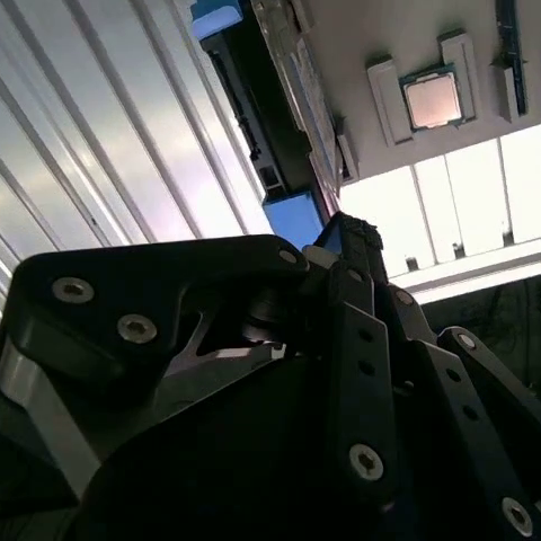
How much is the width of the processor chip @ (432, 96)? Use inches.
1.2

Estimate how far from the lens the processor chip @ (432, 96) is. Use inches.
11.4

